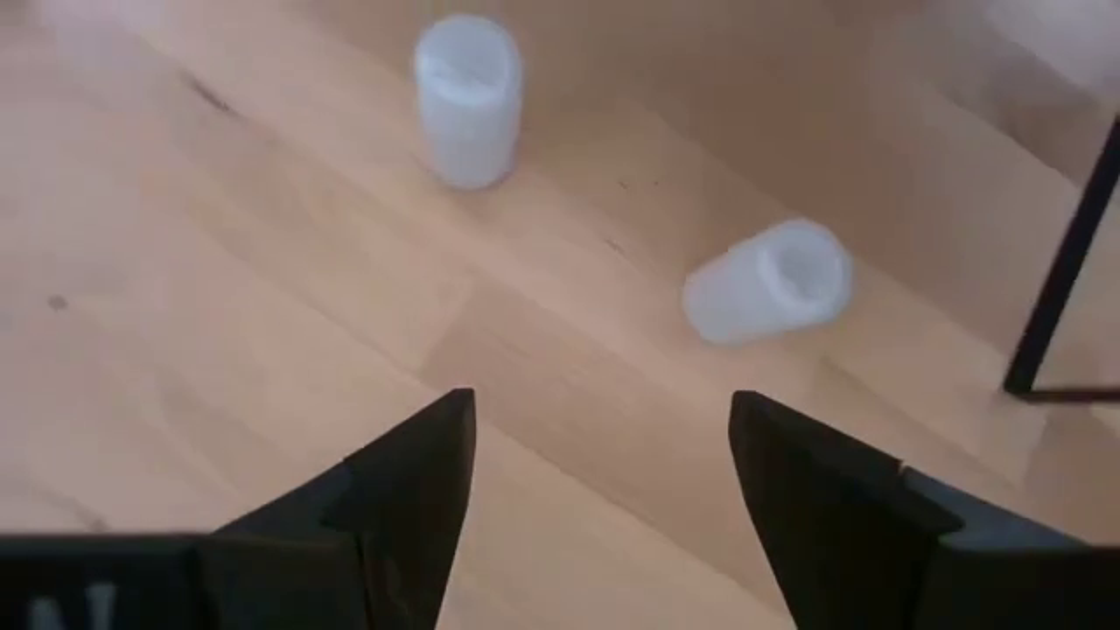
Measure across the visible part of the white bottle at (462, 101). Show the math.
Actual size ≈ 3.0 cm
Opposite edges: (419, 107), (519, 95)
Apparent size = sqrt((519 - 419)^2 + (107 - 95)^2) = 101 px
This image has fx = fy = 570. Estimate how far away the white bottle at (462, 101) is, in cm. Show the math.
Distance from the camera = focal length * actual size / apparent size = 570 * 3.0 / 101 = 16.9 cm
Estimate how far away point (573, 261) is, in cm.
22.1
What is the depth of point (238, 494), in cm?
19.2
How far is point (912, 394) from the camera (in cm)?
23.2
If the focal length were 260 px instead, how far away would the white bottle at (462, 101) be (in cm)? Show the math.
Distance from the camera = focal length * actual size / apparent size = 260 * 3.0 / 101 = 7.7 cm
